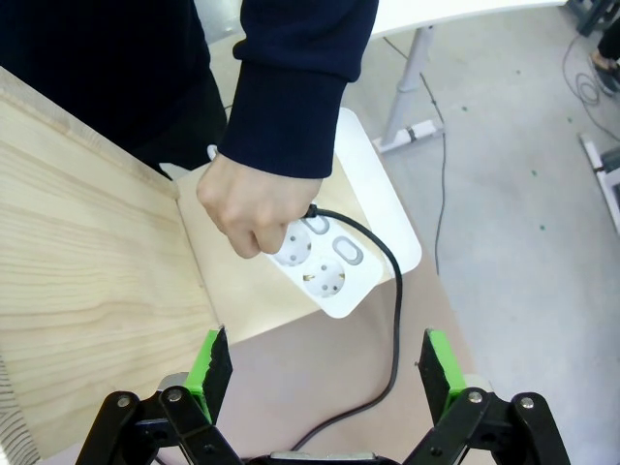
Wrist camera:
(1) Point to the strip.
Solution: (334, 274)
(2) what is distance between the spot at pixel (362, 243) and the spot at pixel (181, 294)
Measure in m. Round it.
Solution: Measured in 3D, the distance from the spot at pixel (362, 243) to the spot at pixel (181, 294) is 0.18 metres.
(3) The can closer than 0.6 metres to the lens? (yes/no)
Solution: I don't see a can.
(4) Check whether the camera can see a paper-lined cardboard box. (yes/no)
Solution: No
